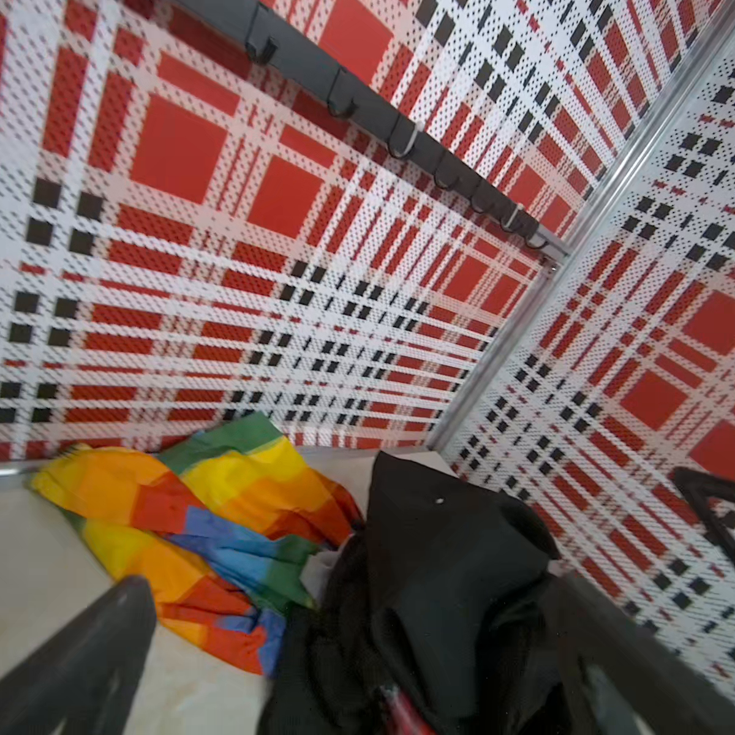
(1) The rainbow cloth located at (217, 534) lands on which side, left or right, if the image is flipped side-to-side?
Solution: right
(2) If this photo were rotated 180 degrees, would the rainbow cloth located at (217, 534) end up right of centre?
Solution: yes
